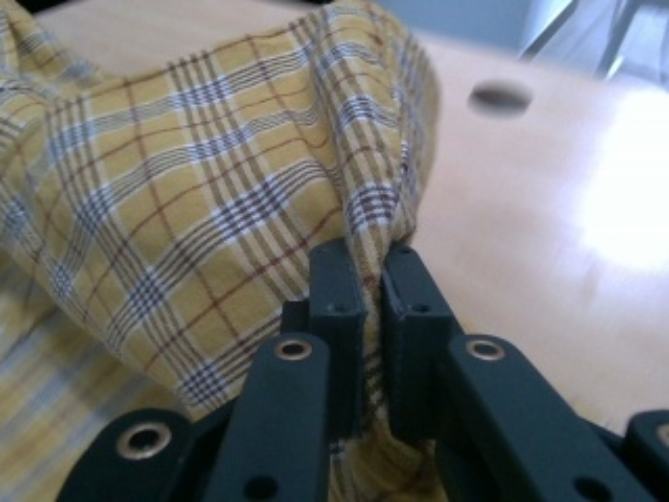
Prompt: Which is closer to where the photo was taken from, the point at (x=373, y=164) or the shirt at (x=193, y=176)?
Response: The point at (x=373, y=164).

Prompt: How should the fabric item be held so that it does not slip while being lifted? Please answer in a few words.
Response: Pinch a gathered fold firmly.

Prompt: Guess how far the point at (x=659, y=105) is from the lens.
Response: Approximately 37.6 cm.

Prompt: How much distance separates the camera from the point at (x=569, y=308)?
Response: Approximately 23.8 cm.

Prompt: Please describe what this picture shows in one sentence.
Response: A dark robotic gripper is pinching a fold of yellow plaid fabric above a light wood-toned table.

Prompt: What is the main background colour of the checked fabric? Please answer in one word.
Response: Yellow

